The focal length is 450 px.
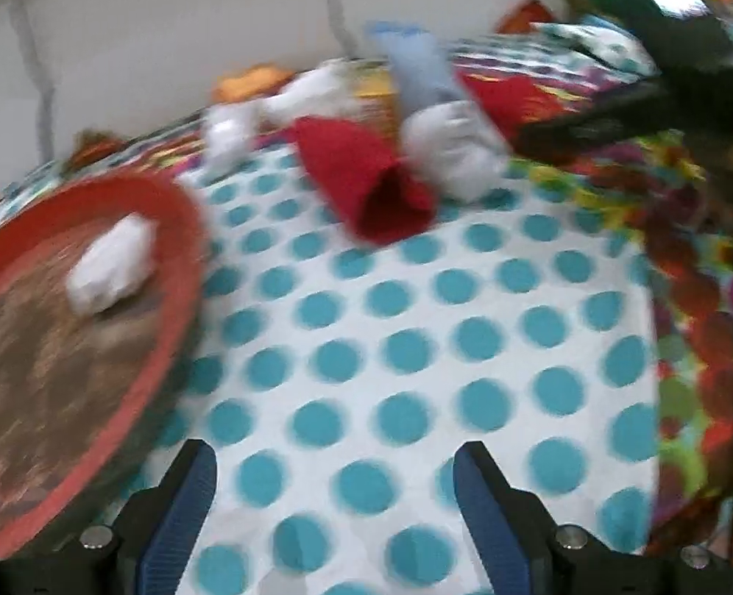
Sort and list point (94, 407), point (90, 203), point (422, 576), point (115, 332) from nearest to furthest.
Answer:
point (422, 576) < point (94, 407) < point (115, 332) < point (90, 203)

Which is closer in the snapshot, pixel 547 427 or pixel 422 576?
pixel 422 576

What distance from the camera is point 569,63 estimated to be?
1.375 feet

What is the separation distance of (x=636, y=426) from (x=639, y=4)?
0.603 feet

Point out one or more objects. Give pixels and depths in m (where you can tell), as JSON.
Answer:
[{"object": "crumpled white wad", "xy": [113, 266], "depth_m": 0.242}, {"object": "round red tray", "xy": [187, 229]}, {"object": "counter", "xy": [415, 347], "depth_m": 0.206}]

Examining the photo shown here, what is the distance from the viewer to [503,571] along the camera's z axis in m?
0.075

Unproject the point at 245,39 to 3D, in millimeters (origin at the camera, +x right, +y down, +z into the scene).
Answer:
(-130, -293, 436)

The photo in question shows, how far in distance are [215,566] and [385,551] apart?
67mm

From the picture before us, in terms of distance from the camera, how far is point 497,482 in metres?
0.091

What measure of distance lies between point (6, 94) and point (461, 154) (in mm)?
502

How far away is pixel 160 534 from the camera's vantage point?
71 mm

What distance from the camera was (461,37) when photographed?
50.7cm

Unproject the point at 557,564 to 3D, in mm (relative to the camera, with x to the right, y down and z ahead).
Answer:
(36, 48, 67)

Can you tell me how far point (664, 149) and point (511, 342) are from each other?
22.1 cm

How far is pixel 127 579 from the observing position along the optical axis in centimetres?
5.9

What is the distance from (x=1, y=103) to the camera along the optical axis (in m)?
0.361

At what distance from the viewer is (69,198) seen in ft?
1.058

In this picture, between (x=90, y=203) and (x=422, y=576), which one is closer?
(x=422, y=576)
